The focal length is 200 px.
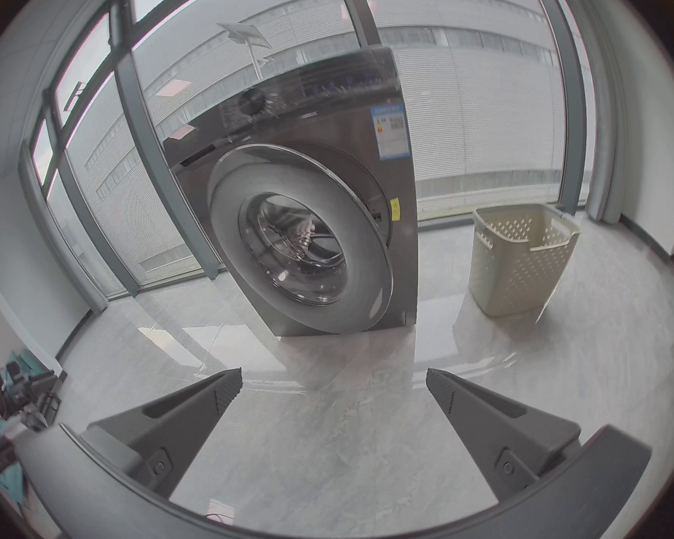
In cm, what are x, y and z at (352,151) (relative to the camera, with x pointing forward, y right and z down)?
(37.9, 3.3, -24.8)

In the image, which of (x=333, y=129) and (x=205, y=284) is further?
(x=205, y=284)

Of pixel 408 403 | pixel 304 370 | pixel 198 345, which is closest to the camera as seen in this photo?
pixel 408 403

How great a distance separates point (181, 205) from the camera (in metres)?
1.149

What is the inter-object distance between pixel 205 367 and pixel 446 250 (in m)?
1.392

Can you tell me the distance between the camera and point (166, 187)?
1021 millimetres

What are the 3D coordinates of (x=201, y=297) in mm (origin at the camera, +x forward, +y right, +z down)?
(1277, -1001, 209)

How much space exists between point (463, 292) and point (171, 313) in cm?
188.0

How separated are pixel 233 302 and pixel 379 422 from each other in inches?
40.86

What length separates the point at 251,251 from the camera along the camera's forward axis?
52.9 cm

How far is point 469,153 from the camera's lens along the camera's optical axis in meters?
0.954

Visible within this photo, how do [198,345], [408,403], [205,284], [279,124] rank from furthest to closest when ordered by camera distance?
[205,284]
[198,345]
[408,403]
[279,124]

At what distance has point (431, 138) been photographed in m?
0.924

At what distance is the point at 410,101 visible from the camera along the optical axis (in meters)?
0.808

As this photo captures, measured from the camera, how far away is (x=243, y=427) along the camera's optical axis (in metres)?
0.530

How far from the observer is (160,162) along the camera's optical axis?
947 mm

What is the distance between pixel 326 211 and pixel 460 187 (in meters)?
1.227

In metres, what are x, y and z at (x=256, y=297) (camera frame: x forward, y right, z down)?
(0.665, -0.285, 0.098)

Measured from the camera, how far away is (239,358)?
0.782 m

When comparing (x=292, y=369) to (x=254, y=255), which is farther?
(x=292, y=369)

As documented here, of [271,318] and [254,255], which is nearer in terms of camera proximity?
[254,255]

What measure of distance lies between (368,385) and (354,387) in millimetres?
47

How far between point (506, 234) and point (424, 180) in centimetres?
59.6
